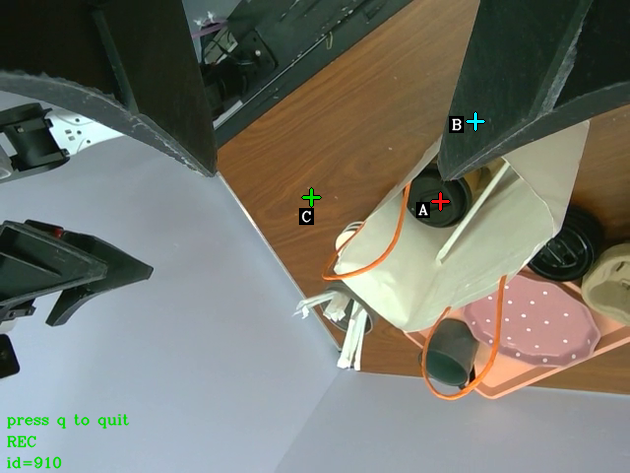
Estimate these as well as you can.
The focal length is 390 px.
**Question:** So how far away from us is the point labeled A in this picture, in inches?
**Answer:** roughly 19 in

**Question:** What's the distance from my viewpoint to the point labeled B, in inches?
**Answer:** roughly 4 in

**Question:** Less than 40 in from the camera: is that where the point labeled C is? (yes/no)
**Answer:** yes

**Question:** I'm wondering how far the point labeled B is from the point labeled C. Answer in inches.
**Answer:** roughly 27 in

